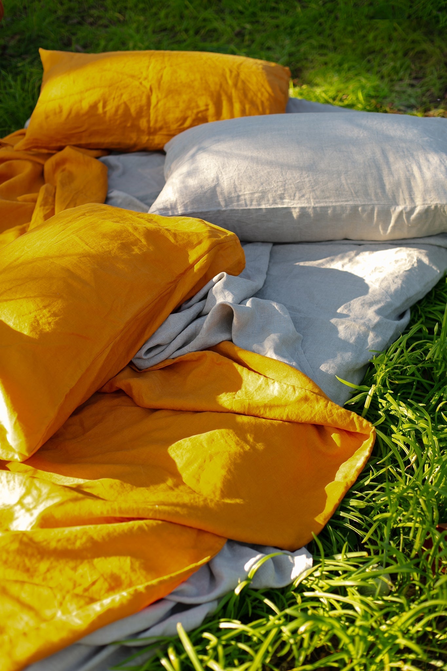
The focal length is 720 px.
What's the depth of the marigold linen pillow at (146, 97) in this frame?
About 1.79 m
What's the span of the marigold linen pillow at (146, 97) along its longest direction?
About 0.64 m
